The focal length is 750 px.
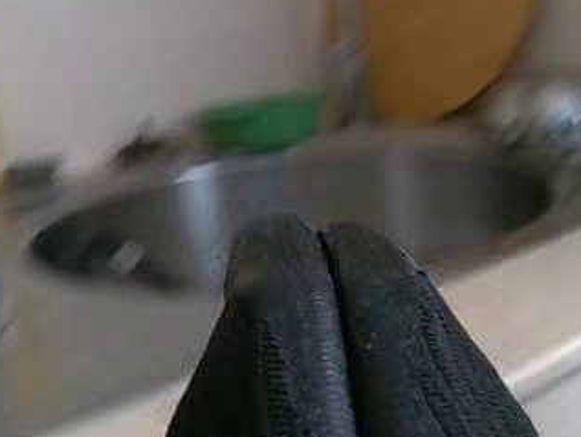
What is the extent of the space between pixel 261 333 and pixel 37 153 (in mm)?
681

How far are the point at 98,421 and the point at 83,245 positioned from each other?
0.371 metres

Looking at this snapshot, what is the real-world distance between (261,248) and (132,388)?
203 millimetres

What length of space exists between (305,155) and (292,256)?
651mm

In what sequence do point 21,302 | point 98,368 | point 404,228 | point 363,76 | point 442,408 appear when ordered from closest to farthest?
point 442,408 → point 98,368 → point 21,302 → point 404,228 → point 363,76

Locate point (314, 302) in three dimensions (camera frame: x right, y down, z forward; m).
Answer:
(0.002, 0.008, 0.073)

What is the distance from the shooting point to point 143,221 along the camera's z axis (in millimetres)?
659

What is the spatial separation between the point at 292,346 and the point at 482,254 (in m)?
0.310

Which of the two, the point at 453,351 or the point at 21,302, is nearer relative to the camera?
the point at 453,351

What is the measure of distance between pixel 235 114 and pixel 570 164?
322mm

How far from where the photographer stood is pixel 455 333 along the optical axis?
0.239 ft

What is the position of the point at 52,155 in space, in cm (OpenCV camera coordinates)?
(-23.0, -6.1, 71.1)

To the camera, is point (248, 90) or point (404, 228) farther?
point (248, 90)

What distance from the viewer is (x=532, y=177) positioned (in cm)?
55.6

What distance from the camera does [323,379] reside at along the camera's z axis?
2.56 inches

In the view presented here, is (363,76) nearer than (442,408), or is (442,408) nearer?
(442,408)

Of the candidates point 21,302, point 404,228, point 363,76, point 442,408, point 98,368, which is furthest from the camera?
point 363,76

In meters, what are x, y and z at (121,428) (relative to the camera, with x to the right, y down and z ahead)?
(-0.054, 0.066, 0.240)

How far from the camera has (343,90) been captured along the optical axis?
0.815m

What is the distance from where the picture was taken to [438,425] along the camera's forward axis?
0.206 feet

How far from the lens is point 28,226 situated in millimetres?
557

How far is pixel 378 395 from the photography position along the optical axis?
0.065 m

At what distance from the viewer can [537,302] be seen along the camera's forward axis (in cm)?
29.9
